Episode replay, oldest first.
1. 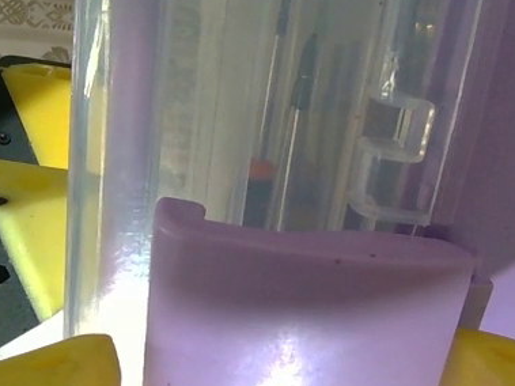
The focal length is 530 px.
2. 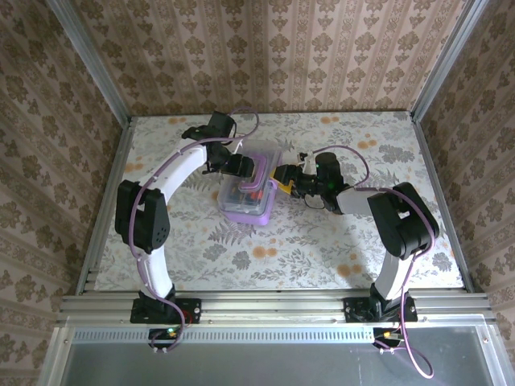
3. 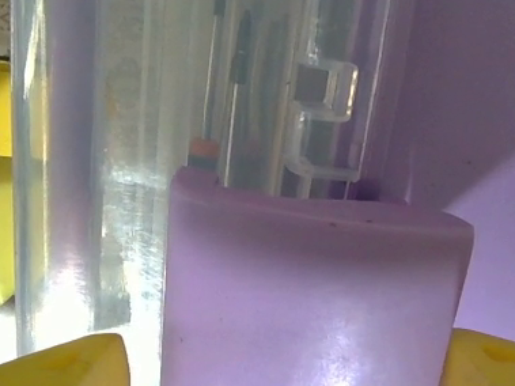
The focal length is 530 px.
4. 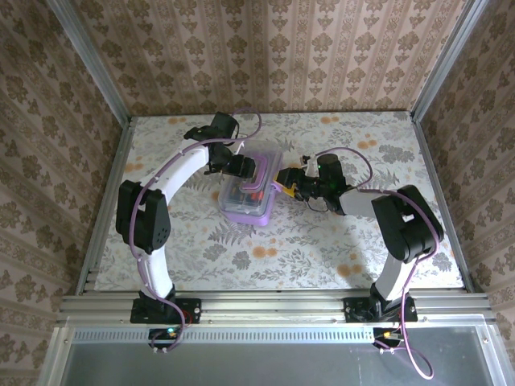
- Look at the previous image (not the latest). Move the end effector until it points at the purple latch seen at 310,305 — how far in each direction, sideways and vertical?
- right by 0.2 in; up by 0.8 in
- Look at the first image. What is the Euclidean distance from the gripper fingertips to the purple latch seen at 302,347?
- 0.6 in
